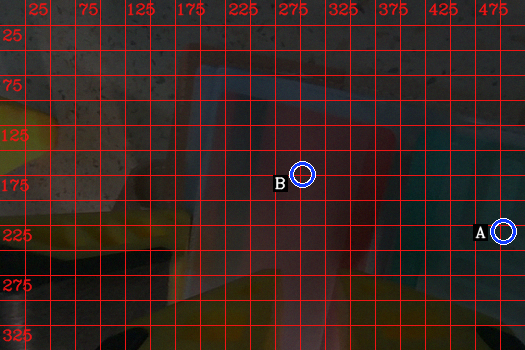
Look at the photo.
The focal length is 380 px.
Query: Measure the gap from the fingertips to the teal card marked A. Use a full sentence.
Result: The straight-line distance between the gripper tips and the teal card marked A is 1.8 inches.
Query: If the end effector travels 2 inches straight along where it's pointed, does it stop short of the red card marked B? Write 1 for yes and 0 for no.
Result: 0
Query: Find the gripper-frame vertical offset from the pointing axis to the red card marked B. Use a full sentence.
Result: To bring the jaws onto the red card marked B vertically in the wrist view, the gripper should travel 0.8 inches up.
